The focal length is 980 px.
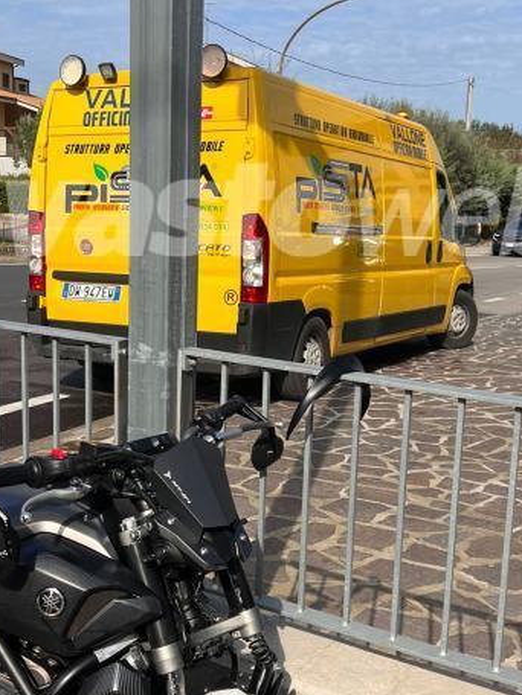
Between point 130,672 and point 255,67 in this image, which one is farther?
point 255,67

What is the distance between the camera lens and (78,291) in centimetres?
807

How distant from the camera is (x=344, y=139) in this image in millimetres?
8483

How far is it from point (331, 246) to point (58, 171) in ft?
7.72

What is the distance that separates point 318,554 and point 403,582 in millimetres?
481

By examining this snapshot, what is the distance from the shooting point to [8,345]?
11.1m

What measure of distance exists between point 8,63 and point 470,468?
57319 mm

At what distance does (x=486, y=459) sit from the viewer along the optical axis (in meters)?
6.50

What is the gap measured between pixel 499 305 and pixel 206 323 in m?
12.0

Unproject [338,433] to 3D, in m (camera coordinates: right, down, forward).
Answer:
(0.57, 0.64, 7.27)

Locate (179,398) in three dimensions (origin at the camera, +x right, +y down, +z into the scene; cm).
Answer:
(-28, 18, 339)

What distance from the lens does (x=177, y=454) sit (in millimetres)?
2143

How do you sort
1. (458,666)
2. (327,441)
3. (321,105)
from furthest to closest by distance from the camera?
1. (321,105)
2. (327,441)
3. (458,666)

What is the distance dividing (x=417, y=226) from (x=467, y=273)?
1837 millimetres

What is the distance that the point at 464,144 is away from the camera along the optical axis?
46228 millimetres

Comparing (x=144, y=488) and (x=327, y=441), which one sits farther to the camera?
(x=327, y=441)

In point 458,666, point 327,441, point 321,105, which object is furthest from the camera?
point 321,105

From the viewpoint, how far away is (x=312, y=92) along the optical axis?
8.02 meters

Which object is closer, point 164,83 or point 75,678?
point 75,678

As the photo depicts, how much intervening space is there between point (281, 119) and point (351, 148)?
1333 millimetres

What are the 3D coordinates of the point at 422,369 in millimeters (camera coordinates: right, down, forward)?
(1665, 230, 10222)

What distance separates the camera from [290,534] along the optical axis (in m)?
4.84

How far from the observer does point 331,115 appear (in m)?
8.30
